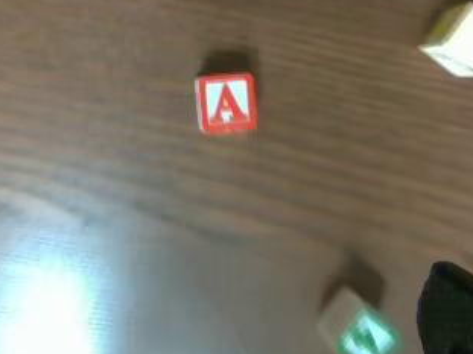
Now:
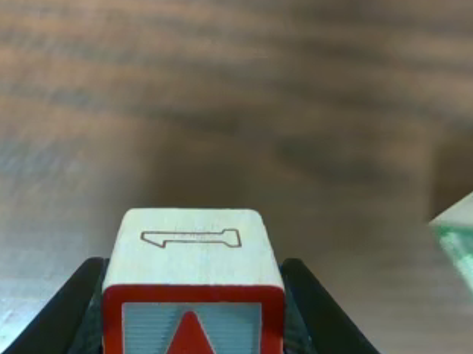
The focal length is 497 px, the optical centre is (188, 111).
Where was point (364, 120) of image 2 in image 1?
out of view
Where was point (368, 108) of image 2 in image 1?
out of view
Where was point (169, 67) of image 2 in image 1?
[424, 217]
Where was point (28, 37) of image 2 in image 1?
[364, 196]
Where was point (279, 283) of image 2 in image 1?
on the gripper
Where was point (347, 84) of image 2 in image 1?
out of view
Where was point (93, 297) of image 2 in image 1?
on the gripper
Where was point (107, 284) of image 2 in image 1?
on the gripper
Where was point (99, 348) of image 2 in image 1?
on the gripper
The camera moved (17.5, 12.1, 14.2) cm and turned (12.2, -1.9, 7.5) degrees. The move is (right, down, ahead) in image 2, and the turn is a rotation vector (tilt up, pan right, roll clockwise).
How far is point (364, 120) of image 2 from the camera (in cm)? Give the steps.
Same point in image 1: out of view, so can't triangulate
Estimated depth: about 14.0 cm
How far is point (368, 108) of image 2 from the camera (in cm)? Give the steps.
Same point in image 1: out of view, so can't triangulate
Estimated depth: about 14.1 cm
